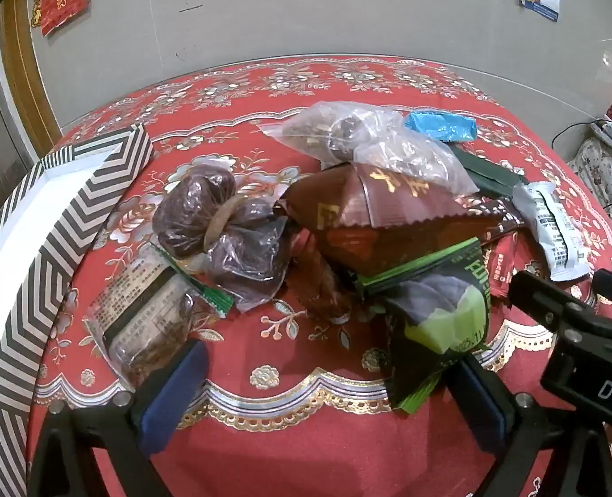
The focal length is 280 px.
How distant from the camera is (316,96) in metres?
0.29

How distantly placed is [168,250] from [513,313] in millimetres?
178

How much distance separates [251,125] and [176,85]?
1.019 feet

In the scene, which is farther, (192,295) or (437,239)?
(192,295)

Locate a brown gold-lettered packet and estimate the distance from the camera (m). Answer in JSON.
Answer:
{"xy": [371, 217], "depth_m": 0.084}

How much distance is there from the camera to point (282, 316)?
0.408 ft

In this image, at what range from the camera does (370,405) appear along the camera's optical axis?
0.10 meters

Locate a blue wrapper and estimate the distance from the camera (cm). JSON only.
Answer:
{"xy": [443, 126], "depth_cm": 19.6}

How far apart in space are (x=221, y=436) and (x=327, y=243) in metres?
0.09

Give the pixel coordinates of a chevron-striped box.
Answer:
(59, 240)

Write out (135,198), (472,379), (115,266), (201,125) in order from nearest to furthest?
(472,379), (115,266), (135,198), (201,125)

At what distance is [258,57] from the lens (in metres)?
0.48

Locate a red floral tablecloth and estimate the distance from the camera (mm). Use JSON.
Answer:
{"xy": [282, 467], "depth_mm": 81}

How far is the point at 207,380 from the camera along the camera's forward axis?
0.345 ft

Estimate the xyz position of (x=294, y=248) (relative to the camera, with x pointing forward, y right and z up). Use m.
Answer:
(0.113, -0.005, 0.000)

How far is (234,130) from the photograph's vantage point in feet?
0.81

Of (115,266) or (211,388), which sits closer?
(211,388)

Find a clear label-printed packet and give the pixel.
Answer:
(143, 311)

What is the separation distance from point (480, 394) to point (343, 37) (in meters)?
0.64

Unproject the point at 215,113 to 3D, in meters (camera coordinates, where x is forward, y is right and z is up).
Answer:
(0.283, -0.108, 0.160)

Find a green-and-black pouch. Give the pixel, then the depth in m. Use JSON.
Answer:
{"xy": [438, 311], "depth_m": 0.078}

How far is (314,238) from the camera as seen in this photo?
10.3cm

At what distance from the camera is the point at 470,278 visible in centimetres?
8.1
